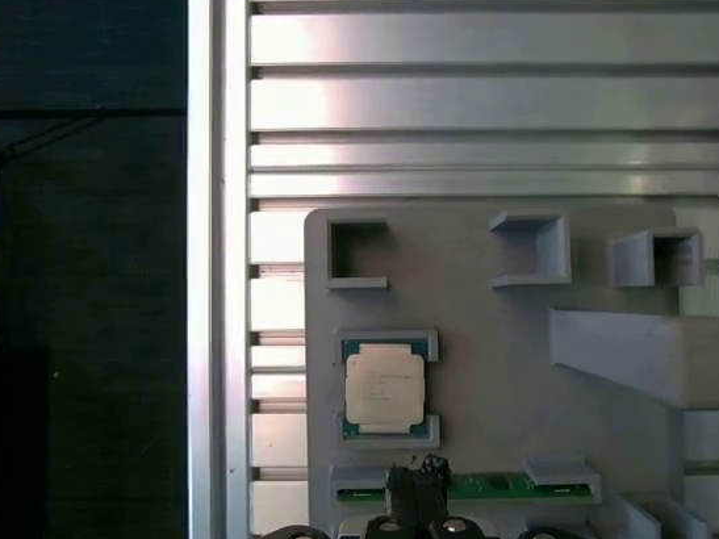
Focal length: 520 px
Q1. Estimate how far the cpu seen at (384,392) lies from the surface at (609,299) in the physical scene.
[A] 14.2 centimeters
[B] 7.6 centimeters
[C] 26.3 centimeters
[D] 4.1 centimeters
A1. A

Q2. Find the depth of the surface at (242,208).
[A] 14.5 centimeters
[B] 31.4 centimeters
A2. B

Q3. I'd like the distance from the camera to the tray seen at (501,384).
[A] 52.2 centimeters
[B] 29.6 centimeters
A3. B

Q4. Camera distance of the thin green circuit strip seen at (501,485)?
[A] 15.7 centimeters
[B] 49.2 centimeters
[C] 27.8 centimeters
[D] 8.9 centimeters
A4. C

